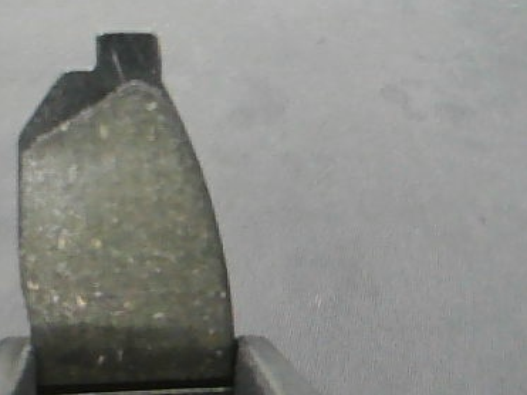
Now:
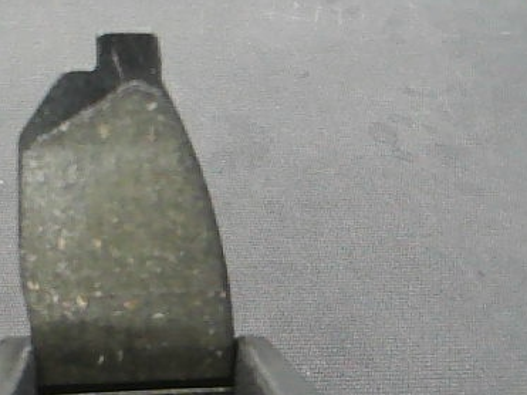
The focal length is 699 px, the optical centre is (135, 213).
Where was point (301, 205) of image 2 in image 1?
[316, 157]
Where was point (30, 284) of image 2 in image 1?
moved
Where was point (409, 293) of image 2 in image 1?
[415, 235]
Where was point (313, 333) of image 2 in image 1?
[324, 268]
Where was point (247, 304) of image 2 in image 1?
[264, 242]
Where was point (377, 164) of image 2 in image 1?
[388, 121]
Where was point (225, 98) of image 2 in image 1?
[245, 61]
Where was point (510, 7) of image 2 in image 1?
out of view
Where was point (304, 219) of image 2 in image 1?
[318, 169]
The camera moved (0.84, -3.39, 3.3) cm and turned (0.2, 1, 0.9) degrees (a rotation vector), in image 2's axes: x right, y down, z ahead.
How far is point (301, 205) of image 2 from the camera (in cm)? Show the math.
Match in image 1: (316, 157)
Lens distortion: small
Without the rotation = (316, 157) rotated by (-0.2, -1, -0.9) degrees = (302, 157)
Shift in y = 157 - 205 = -48 px
Pixels from centre = 157 - 213 = -56 px
Depth = (focal length × move down - pixels from centre × move ahead) / shift = (699 × (-3.39) - (-56) × 3.3) / (-48) = (-2369.61 - (-184.8)) / (-48) = -2184.81 / (-48) = 45.5 cm
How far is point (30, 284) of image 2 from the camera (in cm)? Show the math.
Match in image 1: it moved, so can't triangulate
Depth ≈ 11.4 cm
